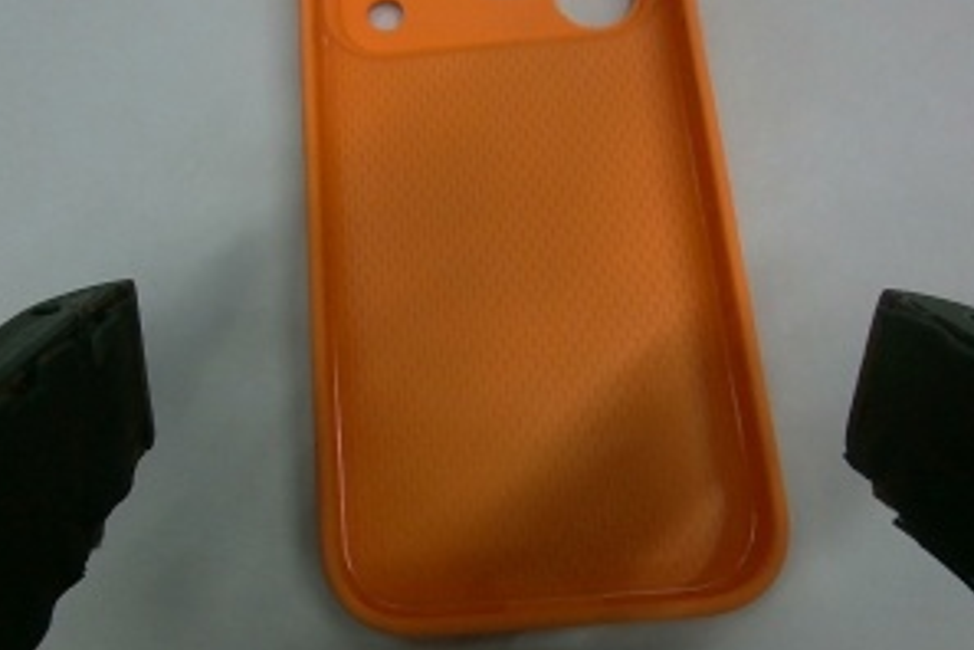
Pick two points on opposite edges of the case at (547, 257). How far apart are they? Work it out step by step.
True span ≈ 7.8 cm
Endpoints: (312, 266), (739, 251)
Span in the image = √((739 - 312)² + (266 - 251)²) = 427 px
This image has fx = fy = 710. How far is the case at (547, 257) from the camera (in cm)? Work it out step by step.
Distance from the camera = focal length · true span / span in the image = 710 · 7.8 / 427 = 13.0 cm
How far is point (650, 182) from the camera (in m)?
0.136
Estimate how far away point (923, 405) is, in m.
0.076
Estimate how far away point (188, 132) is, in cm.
14.7
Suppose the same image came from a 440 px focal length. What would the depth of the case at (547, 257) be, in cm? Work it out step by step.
Distance from the camera = focal length · true span / span in the image = 440 · 7.8 / 427 = 8.0 cm
